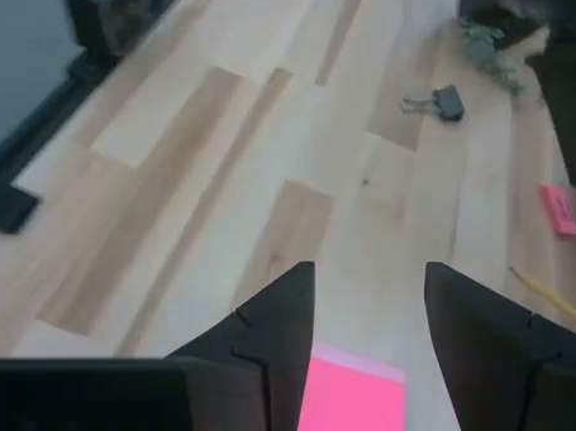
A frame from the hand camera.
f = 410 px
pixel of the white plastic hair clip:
not in the image
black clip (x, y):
(434, 100)
